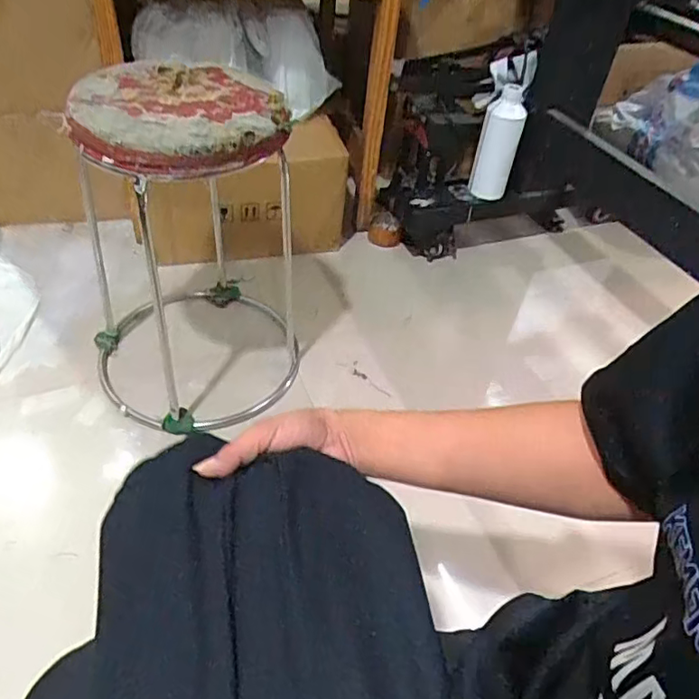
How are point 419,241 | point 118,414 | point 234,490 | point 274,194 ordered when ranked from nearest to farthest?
point 234,490
point 118,414
point 274,194
point 419,241

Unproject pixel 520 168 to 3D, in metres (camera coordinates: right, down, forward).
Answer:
(0.409, -0.433, 1.402)

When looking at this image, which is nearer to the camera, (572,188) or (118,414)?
(118,414)

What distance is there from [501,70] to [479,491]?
1.005 metres

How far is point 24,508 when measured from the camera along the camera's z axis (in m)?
0.846

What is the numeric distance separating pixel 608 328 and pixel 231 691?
3.464 ft

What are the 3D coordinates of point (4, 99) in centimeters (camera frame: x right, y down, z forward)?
(-67.7, -48.9, 114.8)

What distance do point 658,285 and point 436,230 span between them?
1.654 ft

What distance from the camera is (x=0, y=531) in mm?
819

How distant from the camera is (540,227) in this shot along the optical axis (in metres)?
1.458

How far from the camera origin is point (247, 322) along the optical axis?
113.2 cm

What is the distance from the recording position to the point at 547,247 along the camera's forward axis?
1.476 m

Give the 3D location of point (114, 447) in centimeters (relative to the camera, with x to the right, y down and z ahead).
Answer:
(-36.8, 15.3, 91.6)

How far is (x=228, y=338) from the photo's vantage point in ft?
3.643

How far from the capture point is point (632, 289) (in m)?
1.313

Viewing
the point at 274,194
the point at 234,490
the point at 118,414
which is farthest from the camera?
the point at 274,194

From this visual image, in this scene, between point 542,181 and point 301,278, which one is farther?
point 542,181

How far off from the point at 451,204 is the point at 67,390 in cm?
85.2

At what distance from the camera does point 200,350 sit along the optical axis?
1.087 metres

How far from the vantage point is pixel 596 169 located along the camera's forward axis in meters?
1.366

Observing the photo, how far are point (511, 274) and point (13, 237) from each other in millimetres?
1129

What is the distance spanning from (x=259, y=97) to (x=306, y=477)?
0.489m

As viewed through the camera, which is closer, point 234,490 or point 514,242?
point 234,490
